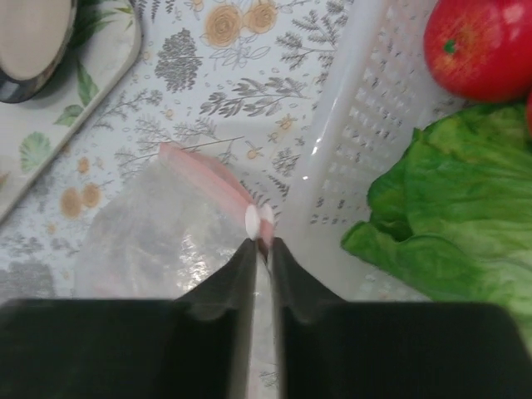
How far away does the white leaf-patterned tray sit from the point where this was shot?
~36.8 cm
